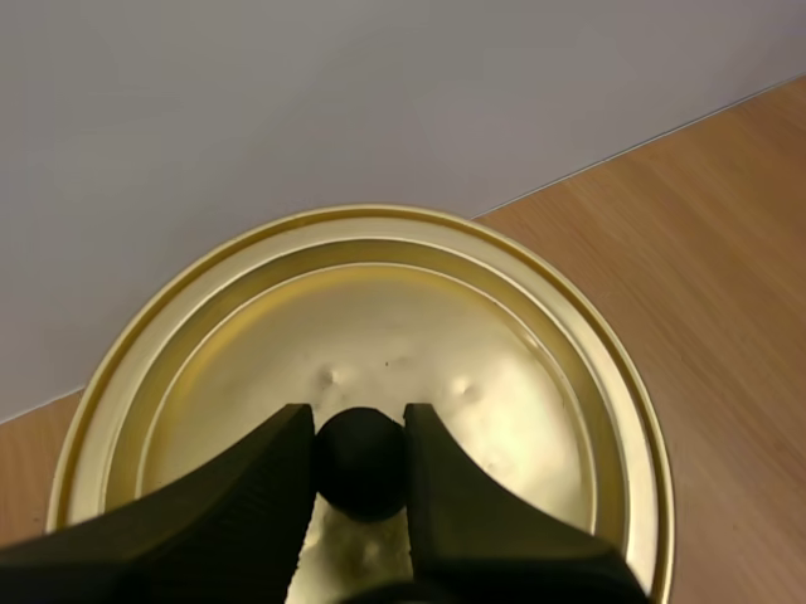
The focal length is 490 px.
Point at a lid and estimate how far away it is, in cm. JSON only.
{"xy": [384, 307], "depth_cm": 16.3}
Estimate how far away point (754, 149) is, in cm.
54.7
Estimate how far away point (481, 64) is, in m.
0.270
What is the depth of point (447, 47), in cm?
24.9
